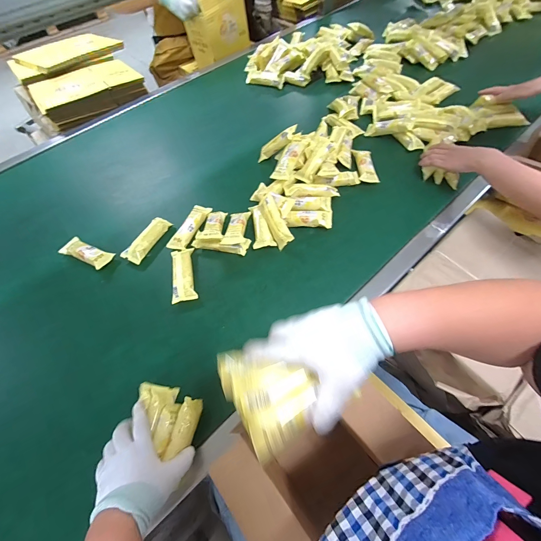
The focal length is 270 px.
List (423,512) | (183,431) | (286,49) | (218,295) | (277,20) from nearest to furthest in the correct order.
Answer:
(423,512), (183,431), (218,295), (286,49), (277,20)

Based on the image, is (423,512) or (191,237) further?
(191,237)

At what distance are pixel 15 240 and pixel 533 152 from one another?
1.38m

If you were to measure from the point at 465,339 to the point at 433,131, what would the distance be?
70.2 centimetres

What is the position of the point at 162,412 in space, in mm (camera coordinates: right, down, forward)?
(-169, 223, 430)

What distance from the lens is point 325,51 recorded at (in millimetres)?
965

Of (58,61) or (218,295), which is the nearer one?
(218,295)

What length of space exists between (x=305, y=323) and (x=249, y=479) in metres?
0.24

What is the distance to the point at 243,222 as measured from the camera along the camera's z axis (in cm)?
64.3

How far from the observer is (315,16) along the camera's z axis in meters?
1.22

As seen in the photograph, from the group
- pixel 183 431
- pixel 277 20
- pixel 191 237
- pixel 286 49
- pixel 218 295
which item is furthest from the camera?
pixel 277 20

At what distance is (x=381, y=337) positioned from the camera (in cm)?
26.4

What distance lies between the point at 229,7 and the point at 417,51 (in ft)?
2.33

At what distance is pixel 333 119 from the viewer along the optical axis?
2.755ft

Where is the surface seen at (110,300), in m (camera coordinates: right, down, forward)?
(-0.349, 0.066, 0.599)

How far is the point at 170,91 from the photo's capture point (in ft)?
3.17

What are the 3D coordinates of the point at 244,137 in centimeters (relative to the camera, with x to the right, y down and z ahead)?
(-8.9, -45.7, 94.2)

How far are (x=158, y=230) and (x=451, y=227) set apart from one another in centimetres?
70.2

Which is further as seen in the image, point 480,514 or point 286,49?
point 286,49

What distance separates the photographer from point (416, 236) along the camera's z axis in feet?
2.11

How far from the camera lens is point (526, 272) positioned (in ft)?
2.05

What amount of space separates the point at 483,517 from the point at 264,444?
177mm

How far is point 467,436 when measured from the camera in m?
0.50
